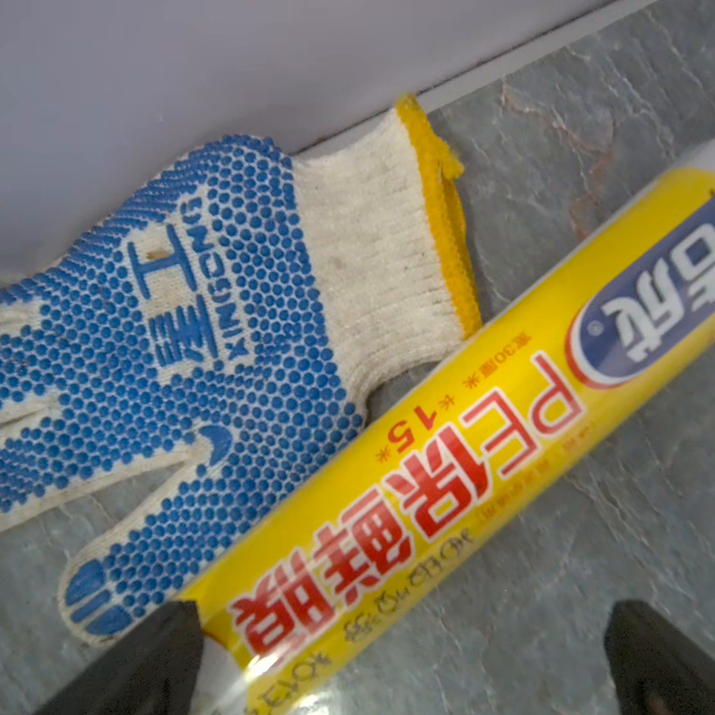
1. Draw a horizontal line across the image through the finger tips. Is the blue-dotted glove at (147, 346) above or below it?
Above
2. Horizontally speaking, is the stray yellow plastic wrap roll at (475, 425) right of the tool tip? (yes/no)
Yes
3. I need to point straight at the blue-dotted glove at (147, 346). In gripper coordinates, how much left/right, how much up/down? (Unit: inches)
left 3.0, then up 1.4
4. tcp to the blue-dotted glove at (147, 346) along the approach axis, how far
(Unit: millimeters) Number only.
61
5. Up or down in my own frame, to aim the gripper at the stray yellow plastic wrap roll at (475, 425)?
up
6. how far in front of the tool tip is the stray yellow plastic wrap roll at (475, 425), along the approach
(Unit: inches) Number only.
0.9
